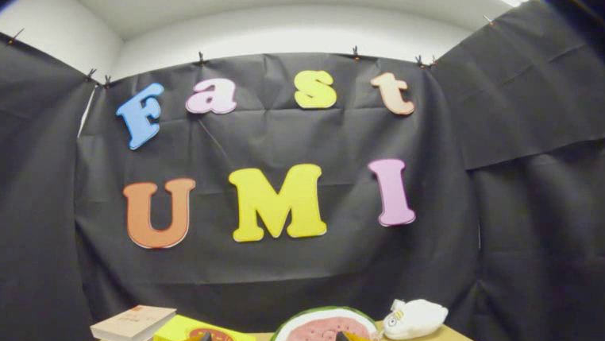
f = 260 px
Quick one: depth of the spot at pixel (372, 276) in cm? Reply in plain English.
Judging by eye, the spot at pixel (372, 276) is 86.4cm from the camera.
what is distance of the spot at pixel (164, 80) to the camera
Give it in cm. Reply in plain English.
The range from the camera to the spot at pixel (164, 80) is 119.8cm.
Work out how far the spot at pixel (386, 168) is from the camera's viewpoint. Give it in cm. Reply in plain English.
The camera is separated from the spot at pixel (386, 168) by 101.2cm.
